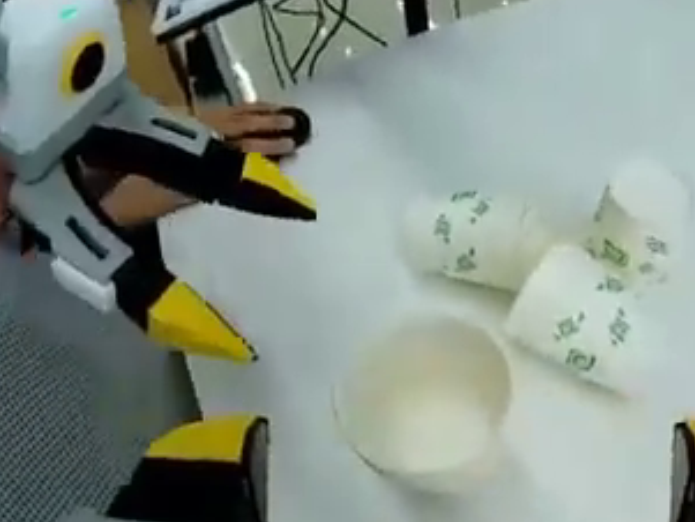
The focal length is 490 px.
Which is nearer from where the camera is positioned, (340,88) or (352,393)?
(352,393)

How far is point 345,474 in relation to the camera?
0.273 metres

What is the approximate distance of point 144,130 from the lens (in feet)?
0.757

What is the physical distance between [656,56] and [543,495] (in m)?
0.498

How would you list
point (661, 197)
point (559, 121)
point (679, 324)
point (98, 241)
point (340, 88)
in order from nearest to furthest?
point (98, 241), point (661, 197), point (679, 324), point (559, 121), point (340, 88)

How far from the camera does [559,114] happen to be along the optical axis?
0.417 m

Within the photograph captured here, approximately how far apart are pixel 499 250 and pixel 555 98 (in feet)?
0.808

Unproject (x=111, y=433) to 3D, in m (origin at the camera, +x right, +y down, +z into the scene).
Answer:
(-0.161, 0.116, 0.281)

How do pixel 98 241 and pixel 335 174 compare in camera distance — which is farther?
pixel 335 174

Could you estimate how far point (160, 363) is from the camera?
348mm

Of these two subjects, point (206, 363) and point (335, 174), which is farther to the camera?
point (335, 174)

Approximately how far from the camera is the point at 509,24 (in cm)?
54.7

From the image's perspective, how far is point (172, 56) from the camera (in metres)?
1.762

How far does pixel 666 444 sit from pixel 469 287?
17.0 cm

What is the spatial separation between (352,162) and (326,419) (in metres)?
0.239

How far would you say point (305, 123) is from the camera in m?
0.466

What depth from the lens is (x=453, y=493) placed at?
249mm

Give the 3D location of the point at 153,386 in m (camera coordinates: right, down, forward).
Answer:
(-0.146, 0.095, 0.332)

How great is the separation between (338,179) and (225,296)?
0.146m

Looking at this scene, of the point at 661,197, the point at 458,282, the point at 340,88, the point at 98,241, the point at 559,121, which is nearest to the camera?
the point at 98,241

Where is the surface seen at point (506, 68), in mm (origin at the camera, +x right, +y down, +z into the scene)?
(172, -214, 484)

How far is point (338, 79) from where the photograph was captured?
541mm

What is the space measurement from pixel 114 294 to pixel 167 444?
4.64 inches
